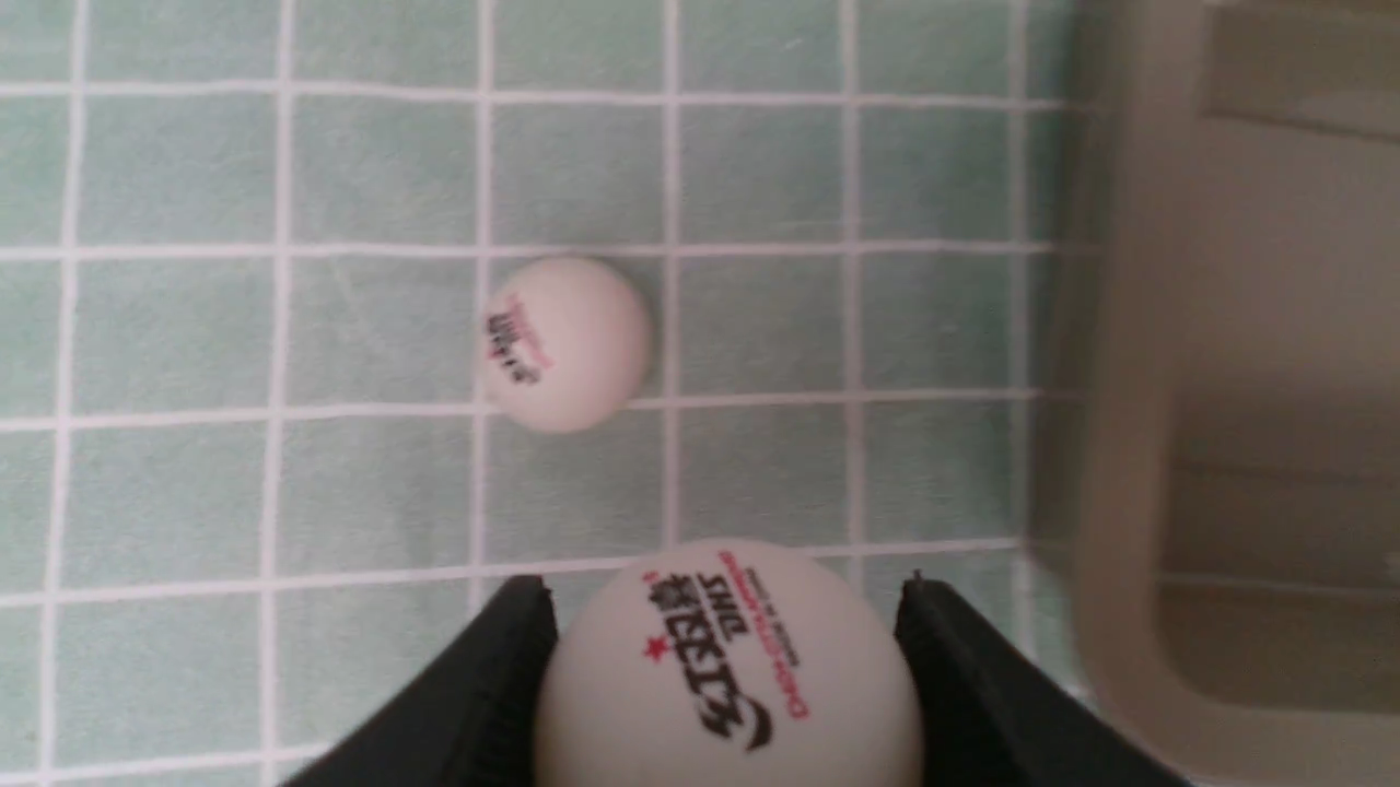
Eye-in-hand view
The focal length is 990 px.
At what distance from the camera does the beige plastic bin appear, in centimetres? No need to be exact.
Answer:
About 27cm.
